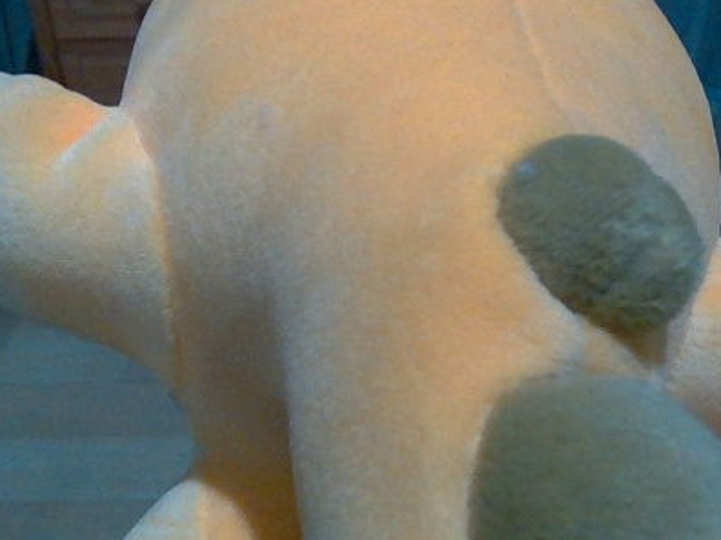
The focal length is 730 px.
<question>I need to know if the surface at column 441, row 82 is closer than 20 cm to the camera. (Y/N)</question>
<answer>Y</answer>
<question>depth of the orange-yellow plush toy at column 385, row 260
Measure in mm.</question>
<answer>68 mm</answer>
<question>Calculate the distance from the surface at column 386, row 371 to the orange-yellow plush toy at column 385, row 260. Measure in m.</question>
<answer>0.011 m</answer>
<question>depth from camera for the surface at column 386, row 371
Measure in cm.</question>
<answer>6.4 cm</answer>
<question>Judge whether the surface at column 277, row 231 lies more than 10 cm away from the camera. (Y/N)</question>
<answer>N</answer>
